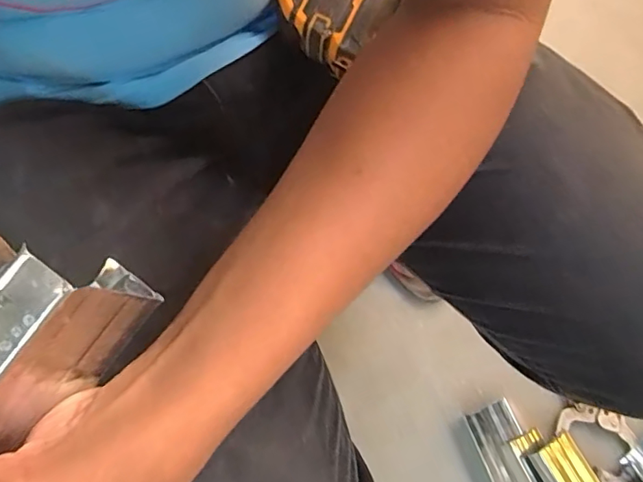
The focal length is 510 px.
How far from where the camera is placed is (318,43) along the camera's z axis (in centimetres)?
31.4

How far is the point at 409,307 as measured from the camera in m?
0.581

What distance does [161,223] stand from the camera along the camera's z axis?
0.946ft

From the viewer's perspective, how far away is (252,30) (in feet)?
1.077

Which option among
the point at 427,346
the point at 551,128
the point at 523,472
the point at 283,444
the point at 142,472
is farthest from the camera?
the point at 427,346

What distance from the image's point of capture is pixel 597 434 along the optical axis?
50.7 cm

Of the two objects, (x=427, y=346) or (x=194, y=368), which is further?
(x=427, y=346)

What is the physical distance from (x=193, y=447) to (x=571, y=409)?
18.53 inches

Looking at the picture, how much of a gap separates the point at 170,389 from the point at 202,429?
0.054ft

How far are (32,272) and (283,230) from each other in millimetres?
83

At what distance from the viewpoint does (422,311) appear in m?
0.575

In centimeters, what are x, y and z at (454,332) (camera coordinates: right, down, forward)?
(15.0, 10.3, 56.0)

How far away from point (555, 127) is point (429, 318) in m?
0.339

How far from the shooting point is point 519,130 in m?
0.267

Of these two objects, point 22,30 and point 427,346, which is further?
point 427,346

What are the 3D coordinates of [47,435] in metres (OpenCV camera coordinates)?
(-0.089, 0.064, 0.169)

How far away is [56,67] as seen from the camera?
30.9 cm

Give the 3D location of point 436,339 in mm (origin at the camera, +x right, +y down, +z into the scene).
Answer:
(131, 111, 563)

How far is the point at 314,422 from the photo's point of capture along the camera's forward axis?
24.8 centimetres

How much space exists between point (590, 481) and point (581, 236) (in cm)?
34.9

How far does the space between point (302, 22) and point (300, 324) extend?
0.669 feet

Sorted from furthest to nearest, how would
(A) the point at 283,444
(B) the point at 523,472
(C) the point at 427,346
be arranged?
(C) the point at 427,346
(B) the point at 523,472
(A) the point at 283,444

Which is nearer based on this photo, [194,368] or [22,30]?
[194,368]
